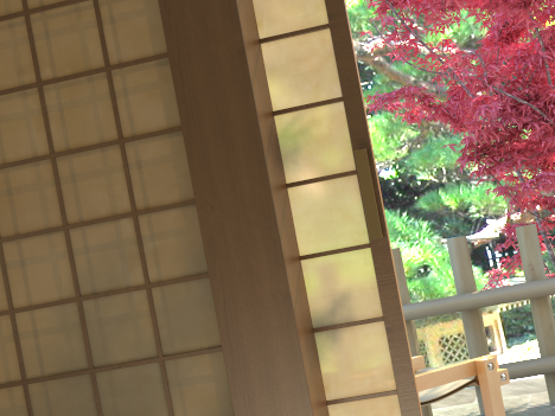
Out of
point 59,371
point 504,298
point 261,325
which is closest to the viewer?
point 261,325

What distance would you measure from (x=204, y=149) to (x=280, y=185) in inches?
10.8

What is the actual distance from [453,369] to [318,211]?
3.40 ft

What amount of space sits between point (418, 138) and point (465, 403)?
3.17m

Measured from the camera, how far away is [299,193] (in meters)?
3.58

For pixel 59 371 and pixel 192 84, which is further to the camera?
pixel 59 371

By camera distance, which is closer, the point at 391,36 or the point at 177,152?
the point at 177,152

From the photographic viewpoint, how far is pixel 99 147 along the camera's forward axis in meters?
3.65

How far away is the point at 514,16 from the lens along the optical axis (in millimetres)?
6503

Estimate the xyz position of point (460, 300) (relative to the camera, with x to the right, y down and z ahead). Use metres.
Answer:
(1.04, 0.52, 5.87)

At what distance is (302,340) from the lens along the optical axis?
11.2 feet

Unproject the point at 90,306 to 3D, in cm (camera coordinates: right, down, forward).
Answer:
(-63, 34, 367)

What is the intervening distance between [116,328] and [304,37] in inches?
46.4

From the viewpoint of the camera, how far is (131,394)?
3629mm

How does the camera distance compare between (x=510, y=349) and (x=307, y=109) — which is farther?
(x=510, y=349)

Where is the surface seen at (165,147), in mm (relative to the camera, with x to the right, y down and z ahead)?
(-373, -202, 3590)

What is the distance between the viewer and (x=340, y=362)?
3539mm

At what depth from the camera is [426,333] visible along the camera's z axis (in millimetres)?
9430

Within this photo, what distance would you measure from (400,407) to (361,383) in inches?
6.1

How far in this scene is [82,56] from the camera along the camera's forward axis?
3672mm

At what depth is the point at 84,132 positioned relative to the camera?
12.0ft

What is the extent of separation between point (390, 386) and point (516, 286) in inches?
98.6

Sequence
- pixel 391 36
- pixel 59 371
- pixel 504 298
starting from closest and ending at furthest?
1. pixel 59 371
2. pixel 504 298
3. pixel 391 36
